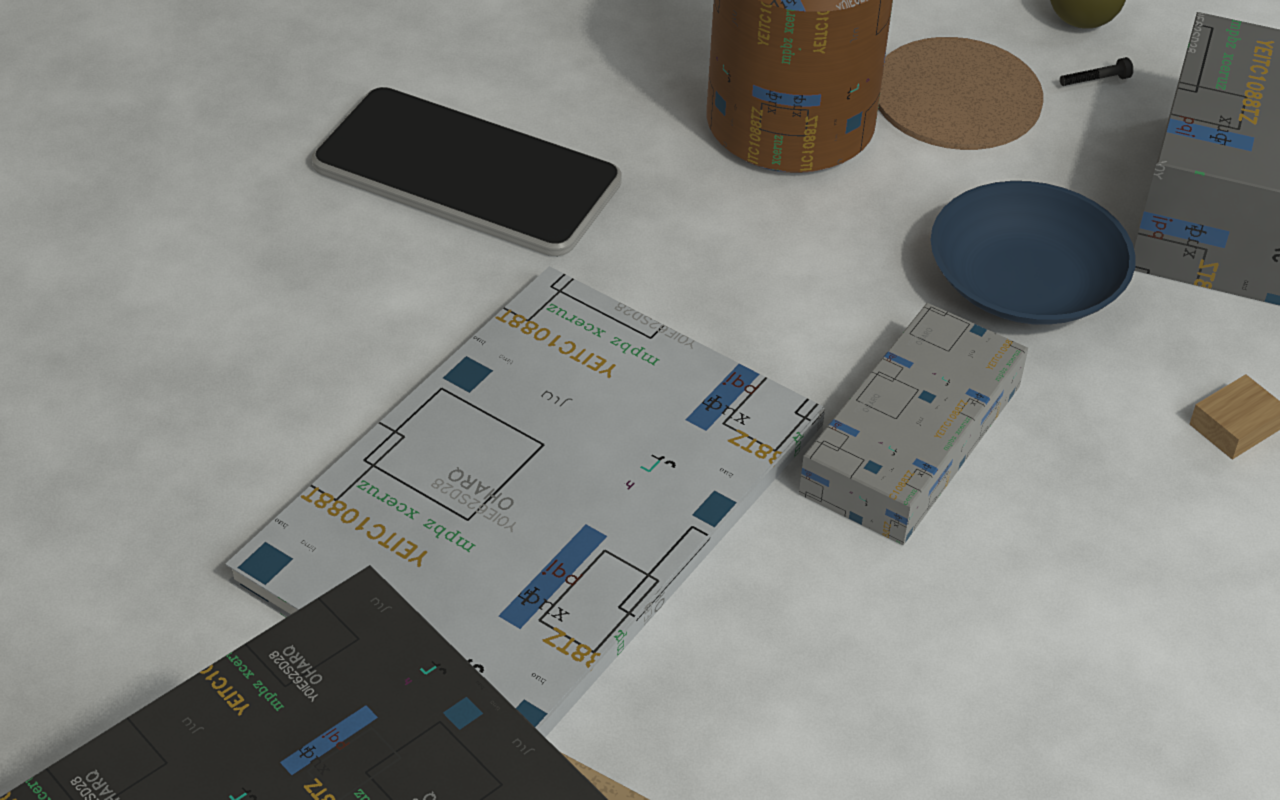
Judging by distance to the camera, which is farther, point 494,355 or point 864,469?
point 494,355

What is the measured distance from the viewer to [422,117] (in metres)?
1.127

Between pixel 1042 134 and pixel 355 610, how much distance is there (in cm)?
56.2

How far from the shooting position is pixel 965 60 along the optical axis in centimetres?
118.0

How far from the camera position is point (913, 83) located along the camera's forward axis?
116.5 cm

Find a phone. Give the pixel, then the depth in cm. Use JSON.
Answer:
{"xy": [468, 170], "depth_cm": 110.0}

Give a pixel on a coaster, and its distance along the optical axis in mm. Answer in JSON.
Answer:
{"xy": [959, 93], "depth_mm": 1160}

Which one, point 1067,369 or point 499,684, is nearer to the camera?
point 499,684

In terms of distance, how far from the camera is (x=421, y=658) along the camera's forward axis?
71.1 centimetres

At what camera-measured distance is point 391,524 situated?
93.4cm

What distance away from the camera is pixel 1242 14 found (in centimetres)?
122.2

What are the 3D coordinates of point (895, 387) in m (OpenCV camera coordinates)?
(0.115, -0.006, 0.977)

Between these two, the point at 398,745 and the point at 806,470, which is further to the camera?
the point at 806,470

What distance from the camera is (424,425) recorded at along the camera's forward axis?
974mm

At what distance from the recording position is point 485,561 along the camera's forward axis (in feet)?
3.023

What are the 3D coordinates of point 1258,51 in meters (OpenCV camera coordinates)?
(0.308, -0.174, 1.085)

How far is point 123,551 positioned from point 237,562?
0.182 ft

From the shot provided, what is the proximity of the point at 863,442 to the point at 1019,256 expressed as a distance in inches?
6.85

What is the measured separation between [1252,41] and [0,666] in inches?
26.31
